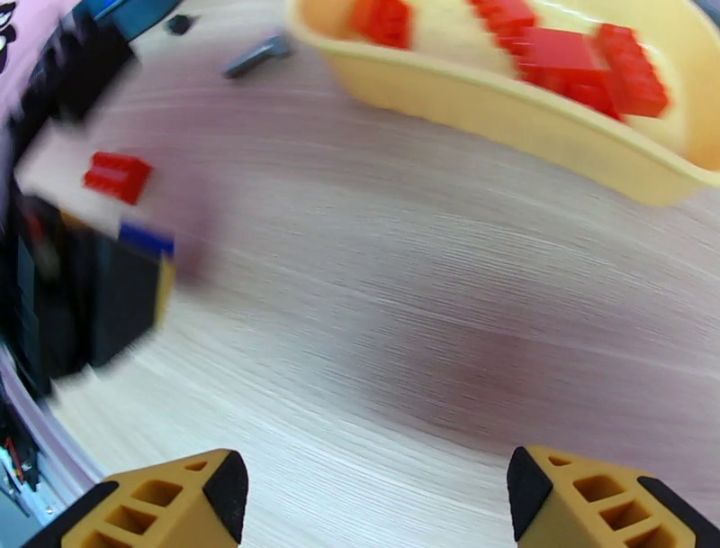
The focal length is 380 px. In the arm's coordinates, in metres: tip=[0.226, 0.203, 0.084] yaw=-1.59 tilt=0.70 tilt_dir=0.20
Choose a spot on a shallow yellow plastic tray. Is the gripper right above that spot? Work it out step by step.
Shallow yellow plastic tray: pixel (455, 80)
Going straight down, the gripper lands at: (408, 425)
Error right in the picture: about 0.028 m
Error up in the picture: about 0.131 m
Picture right, in the arm's axes = (cos(yaw), sin(yaw)) = (cos(-1.59), sin(-1.59)) = (-0.019, -1.000)
Picture up, in the arm's axes = (-sin(yaw), cos(yaw)) = (1.000, -0.019)
Move = error right * picture right + error up * picture up = 0.028 * (-0.019, -1.000) + 0.131 * (1.000, -0.019) = (0.130, -0.030) m
Target = tip + move = (0.226, 0.203) + (0.130, -0.030) = (0.356, 0.173) m
Distance to move = sqrt(0.130^2 + (-0.030)^2) = 0.133 m
Lined up (within 0.02 m)? 0.133 >= 0.02, so no
